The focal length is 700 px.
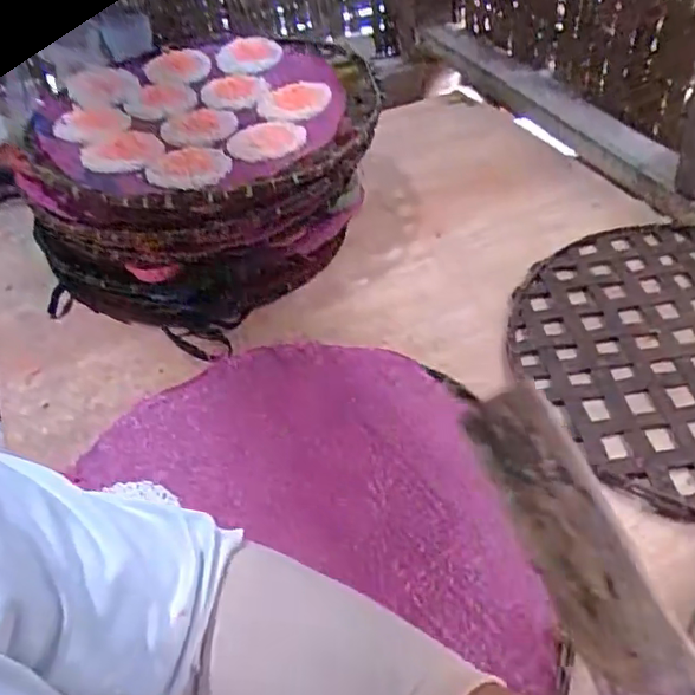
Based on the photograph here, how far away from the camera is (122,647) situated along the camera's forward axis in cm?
31.0

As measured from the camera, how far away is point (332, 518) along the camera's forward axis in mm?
544

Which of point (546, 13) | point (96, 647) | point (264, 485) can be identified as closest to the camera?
point (96, 647)

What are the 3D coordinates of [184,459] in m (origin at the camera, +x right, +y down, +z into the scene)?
(-0.137, 0.094, 0.590)

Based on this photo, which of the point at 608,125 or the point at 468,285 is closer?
the point at 468,285

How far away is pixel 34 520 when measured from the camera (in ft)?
0.959

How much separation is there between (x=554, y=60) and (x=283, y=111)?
0.639 m

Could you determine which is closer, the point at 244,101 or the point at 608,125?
the point at 244,101

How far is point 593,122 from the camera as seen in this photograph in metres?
1.047

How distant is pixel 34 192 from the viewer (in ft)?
2.305

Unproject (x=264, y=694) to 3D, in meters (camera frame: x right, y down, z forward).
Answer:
(-0.037, 0.155, 0.313)

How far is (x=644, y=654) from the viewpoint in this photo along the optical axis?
0.177 metres

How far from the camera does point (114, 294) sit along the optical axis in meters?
0.720

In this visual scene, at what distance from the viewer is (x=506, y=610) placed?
481 millimetres

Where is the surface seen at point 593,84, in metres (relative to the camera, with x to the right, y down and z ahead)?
(0.400, -0.427, 1.135)

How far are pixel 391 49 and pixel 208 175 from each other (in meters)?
0.937

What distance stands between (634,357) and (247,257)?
0.377m

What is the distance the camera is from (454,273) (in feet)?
2.531

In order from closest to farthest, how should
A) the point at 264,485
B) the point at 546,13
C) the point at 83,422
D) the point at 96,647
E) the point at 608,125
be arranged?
1. the point at 96,647
2. the point at 264,485
3. the point at 83,422
4. the point at 608,125
5. the point at 546,13

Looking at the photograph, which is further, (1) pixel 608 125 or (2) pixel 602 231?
(1) pixel 608 125

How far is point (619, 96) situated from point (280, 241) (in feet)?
2.337

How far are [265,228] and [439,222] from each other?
0.272 meters

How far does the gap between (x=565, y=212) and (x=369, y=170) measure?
24.6cm
